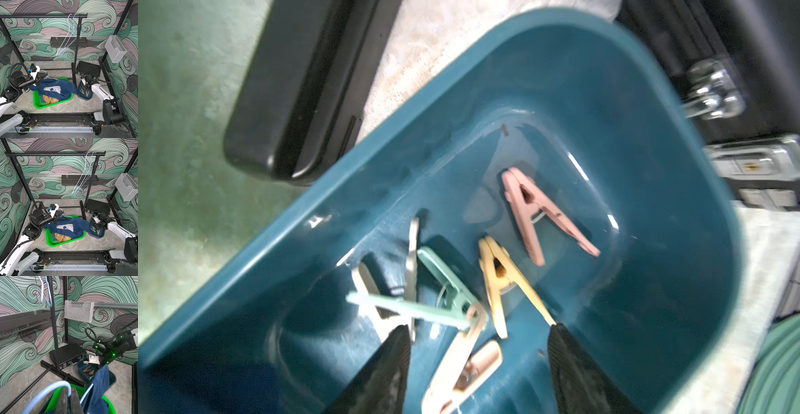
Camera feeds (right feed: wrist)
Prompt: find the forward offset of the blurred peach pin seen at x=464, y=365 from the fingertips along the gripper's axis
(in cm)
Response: 2.9

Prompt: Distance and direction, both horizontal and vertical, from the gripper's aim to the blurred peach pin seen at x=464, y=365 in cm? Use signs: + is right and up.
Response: -0.8, -6.7

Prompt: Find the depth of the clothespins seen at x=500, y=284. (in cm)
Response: 14.6

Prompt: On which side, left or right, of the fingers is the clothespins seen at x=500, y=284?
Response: right

